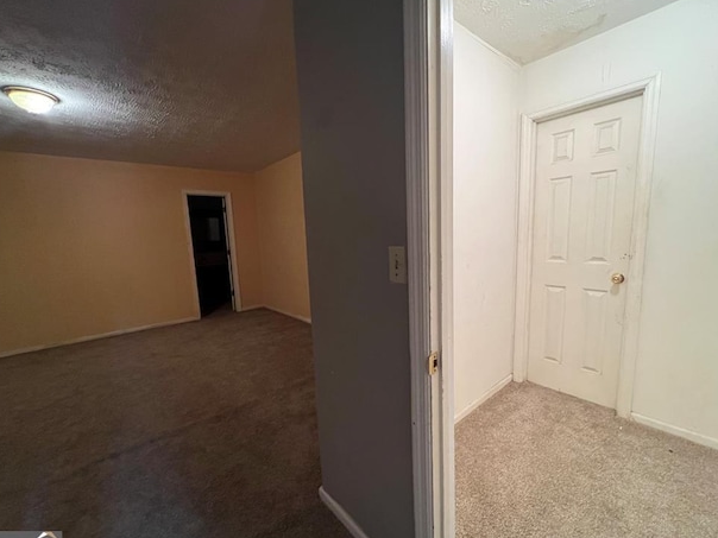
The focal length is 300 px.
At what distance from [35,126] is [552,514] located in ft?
15.3

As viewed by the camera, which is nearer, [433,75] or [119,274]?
[433,75]

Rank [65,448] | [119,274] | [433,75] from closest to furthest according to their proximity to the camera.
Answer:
[433,75] < [65,448] < [119,274]

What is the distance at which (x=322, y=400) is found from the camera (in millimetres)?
1285

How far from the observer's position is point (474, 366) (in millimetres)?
2020

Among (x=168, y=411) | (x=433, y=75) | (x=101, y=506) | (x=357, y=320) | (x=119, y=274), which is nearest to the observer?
(x=433, y=75)

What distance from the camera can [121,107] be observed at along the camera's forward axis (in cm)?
240

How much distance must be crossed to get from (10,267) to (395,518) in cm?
479

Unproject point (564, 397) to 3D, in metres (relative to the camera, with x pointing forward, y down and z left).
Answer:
(2.12, 0.93, -1.48)

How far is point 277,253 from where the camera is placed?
4894mm

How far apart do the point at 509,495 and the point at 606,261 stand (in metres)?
1.52

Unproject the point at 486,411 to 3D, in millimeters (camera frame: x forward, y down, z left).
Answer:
(2001, 973, -870)

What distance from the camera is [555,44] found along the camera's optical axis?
1.87 m

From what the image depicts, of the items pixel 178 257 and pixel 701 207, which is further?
pixel 178 257

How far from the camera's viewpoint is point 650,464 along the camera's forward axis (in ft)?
4.93

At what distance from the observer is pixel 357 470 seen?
1153 mm

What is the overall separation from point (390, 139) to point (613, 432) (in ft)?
7.08

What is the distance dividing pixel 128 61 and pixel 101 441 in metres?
2.37

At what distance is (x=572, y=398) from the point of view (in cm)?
210

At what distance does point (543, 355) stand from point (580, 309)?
1.48 ft

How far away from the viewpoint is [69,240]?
145 inches

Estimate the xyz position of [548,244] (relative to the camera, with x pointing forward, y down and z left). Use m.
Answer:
(2.15, -0.18, -1.37)

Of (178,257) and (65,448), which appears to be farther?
(178,257)
